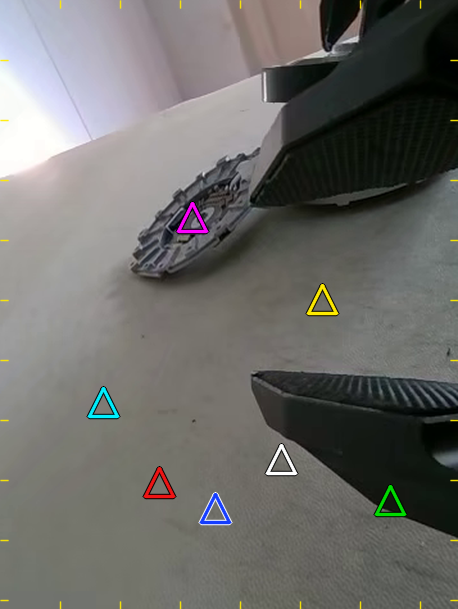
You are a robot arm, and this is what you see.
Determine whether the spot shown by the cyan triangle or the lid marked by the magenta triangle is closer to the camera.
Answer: the spot shown by the cyan triangle
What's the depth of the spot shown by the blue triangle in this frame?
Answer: 137 mm
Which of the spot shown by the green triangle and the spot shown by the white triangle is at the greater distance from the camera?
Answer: the spot shown by the white triangle
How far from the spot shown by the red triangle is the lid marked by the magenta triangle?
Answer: 167 mm
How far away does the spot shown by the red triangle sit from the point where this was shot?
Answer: 151 mm
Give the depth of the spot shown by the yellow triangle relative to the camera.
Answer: 196 mm
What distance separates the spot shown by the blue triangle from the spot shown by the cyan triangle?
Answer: 77 mm
